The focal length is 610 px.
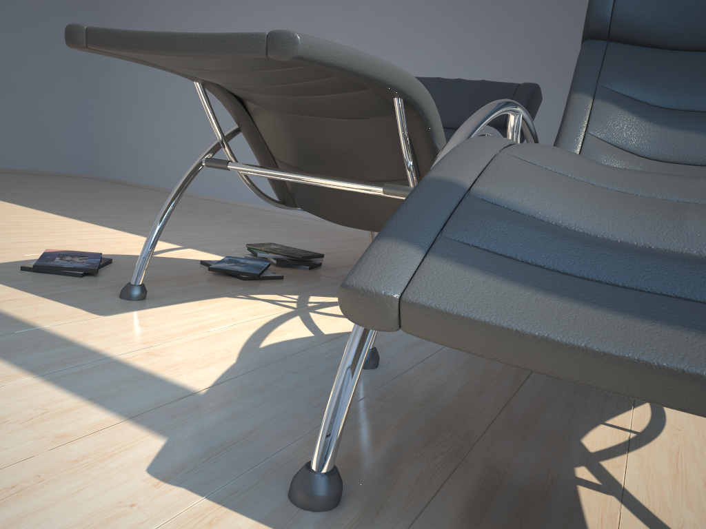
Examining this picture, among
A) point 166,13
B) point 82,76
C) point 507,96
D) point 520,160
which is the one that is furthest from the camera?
point 82,76

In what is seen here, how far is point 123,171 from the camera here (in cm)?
621

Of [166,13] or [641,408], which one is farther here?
[166,13]

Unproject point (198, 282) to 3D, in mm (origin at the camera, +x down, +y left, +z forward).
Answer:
(62, 542, 2143)

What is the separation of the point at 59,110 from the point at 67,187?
1.39 metres

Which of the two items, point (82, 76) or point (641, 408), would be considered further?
point (82, 76)

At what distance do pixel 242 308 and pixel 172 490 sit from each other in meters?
1.04

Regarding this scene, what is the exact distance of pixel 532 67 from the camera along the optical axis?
4.37 metres

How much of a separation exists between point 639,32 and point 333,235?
2.59m

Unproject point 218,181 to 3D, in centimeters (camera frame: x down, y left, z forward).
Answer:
(-77, 125, 568)

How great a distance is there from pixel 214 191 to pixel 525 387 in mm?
4670

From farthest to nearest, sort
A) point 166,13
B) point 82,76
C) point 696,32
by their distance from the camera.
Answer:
1. point 82,76
2. point 166,13
3. point 696,32

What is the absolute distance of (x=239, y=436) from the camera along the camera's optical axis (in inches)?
39.8

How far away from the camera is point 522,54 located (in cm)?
439

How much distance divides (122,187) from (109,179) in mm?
602

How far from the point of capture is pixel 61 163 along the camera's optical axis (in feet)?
20.2

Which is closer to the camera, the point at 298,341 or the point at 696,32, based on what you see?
the point at 298,341

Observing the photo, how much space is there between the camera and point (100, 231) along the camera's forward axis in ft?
9.78

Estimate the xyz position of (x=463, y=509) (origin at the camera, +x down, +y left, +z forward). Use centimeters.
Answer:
(35, -16, 88)

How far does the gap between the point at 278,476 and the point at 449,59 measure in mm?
4256

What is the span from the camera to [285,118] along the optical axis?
1823 mm

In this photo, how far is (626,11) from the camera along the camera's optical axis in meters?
1.92

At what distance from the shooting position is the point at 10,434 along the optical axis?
35.9 inches
